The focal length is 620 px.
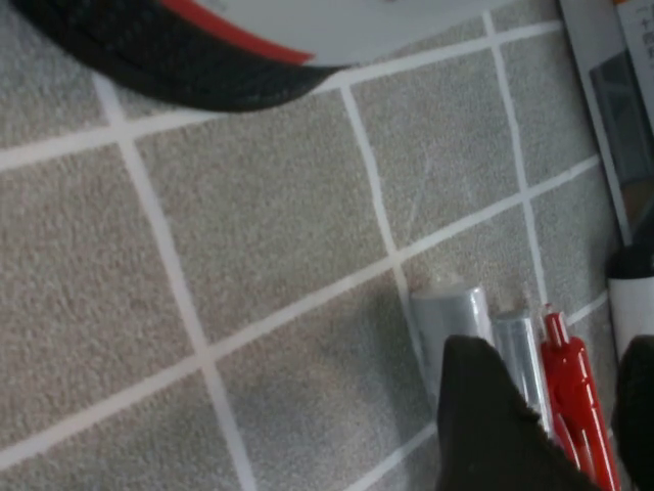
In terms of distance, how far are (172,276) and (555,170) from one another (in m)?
0.110

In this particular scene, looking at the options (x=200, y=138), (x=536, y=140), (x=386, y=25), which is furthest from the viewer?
(x=536, y=140)

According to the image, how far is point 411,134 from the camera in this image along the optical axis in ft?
0.430

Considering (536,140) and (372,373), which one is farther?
(536,140)

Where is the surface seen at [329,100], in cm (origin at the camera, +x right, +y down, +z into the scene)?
(0.2, -2.9, 11.8)

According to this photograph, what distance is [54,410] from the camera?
8.7 cm

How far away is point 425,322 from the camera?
5.09 inches

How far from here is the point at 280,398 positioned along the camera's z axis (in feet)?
0.361

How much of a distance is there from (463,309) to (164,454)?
6.5cm

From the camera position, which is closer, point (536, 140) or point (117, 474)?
point (117, 474)

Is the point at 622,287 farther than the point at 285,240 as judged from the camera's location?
Yes

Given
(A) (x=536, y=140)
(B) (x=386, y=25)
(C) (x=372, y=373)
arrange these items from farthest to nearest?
(A) (x=536, y=140), (C) (x=372, y=373), (B) (x=386, y=25)

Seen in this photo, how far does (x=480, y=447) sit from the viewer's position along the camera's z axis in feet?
0.250

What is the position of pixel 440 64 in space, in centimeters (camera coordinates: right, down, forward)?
(2.7, -4.2, 13.7)

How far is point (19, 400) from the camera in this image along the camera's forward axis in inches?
3.34

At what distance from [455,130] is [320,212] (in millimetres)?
43

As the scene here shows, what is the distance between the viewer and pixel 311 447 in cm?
11.4

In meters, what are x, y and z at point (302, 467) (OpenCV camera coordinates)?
(-0.003, 0.039, 0.113)

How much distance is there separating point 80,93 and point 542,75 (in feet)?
0.387

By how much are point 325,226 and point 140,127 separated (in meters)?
0.038

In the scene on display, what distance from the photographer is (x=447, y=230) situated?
0.138m

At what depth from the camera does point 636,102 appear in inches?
7.25
